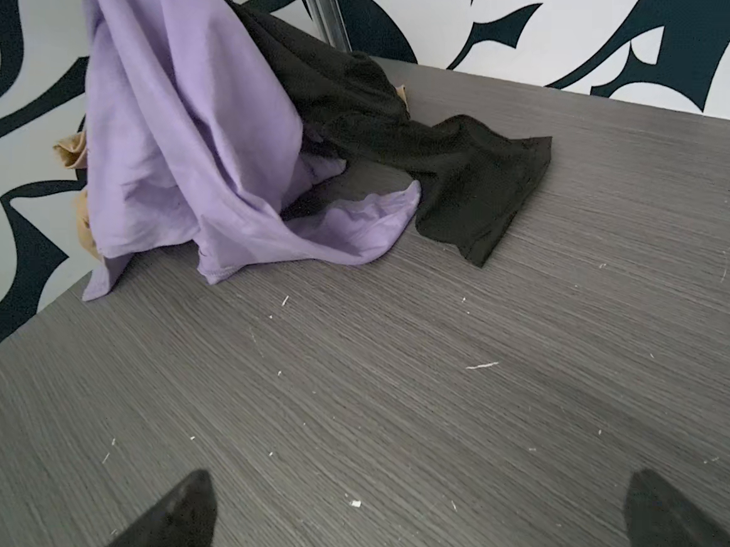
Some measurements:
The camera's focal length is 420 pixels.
From the camera's view, to reach the lilac cloth near [198, 165], which way must the black cloth near [478, 173] travel horizontally?
[A] right
[B] left
Answer:
B
Will moving the gripper forward by 20 centimetres undershoot the black cloth near [478, 173] at the fingertips?
[A] No
[B] Yes
Answer:
B
Would the fingertips go beyond being level with the lilac cloth near [198, 165] if the gripper moved 60 centimetres the way it points?
[A] No
[B] Yes
Answer:
B
